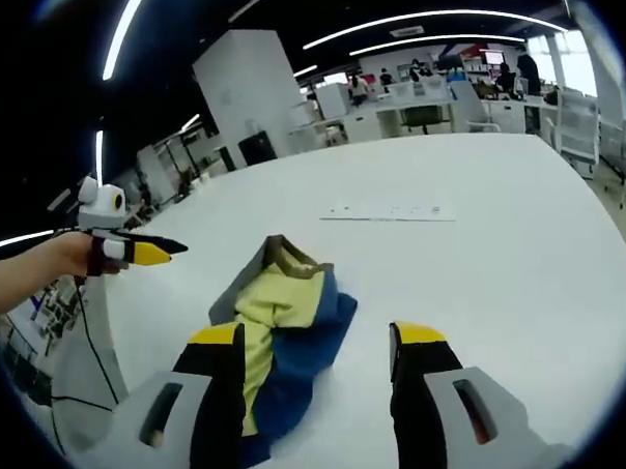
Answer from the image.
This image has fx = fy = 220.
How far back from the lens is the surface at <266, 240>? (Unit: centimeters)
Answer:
I'd estimate 38.1 centimeters.
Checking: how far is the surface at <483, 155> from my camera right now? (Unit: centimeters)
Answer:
I'd estimate 46.6 centimeters.
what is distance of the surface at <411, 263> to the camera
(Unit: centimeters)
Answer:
Close to 29.9 centimeters.
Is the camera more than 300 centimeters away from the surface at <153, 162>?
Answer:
Yes.
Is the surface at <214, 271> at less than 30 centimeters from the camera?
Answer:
No.
